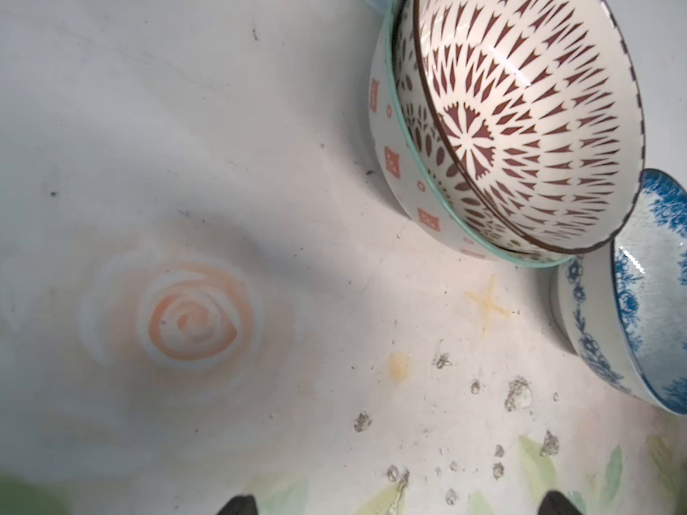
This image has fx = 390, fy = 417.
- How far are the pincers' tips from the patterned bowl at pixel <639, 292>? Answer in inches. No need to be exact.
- 8 in
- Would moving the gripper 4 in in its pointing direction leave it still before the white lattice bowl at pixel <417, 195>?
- Nope
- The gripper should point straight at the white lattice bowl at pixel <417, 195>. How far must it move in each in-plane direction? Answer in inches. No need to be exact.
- Right: 0 in, then up: 2 in
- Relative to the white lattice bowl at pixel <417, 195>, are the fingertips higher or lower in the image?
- Lower
